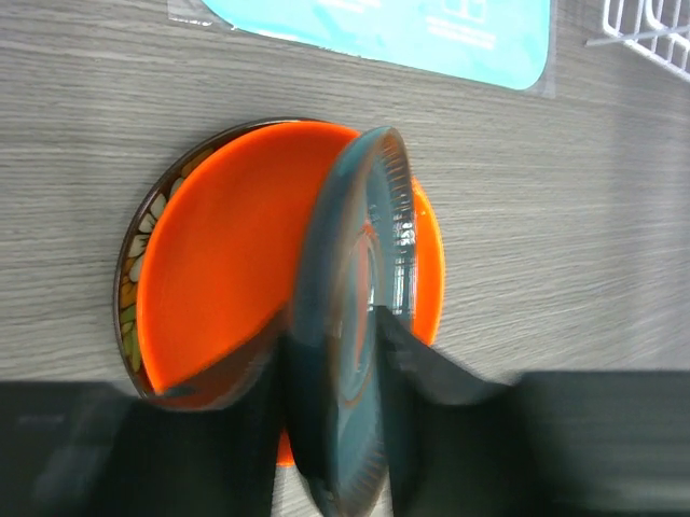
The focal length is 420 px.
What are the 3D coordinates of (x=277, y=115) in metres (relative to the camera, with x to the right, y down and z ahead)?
(-0.032, -0.068, 0.199)

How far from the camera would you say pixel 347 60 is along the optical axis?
215 millimetres

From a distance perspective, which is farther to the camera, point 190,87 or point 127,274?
point 190,87

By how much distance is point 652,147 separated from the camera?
394 mm

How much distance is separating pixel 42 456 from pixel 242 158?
146mm

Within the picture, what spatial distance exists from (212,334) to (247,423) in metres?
0.103

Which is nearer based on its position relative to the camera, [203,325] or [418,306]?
[203,325]

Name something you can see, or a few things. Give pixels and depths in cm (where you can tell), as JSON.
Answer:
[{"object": "teal-blue plate", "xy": [361, 259]}, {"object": "dark red plate", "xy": [130, 254], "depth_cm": 15.7}, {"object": "grey wood-grain table", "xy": [561, 237], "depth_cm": 33.1}, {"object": "orange plate", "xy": [221, 268], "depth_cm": 17.2}]

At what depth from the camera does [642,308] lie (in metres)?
0.418

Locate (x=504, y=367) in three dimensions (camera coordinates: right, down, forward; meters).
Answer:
(0.116, 0.079, 0.310)

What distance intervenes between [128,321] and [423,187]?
17.1 cm

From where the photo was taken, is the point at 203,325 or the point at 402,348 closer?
the point at 402,348

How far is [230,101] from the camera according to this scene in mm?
187

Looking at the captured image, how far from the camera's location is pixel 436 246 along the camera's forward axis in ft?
0.742

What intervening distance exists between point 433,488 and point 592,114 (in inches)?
14.13

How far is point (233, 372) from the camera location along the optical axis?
0.285 feet

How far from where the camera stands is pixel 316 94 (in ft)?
0.684

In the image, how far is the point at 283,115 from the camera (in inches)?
7.90
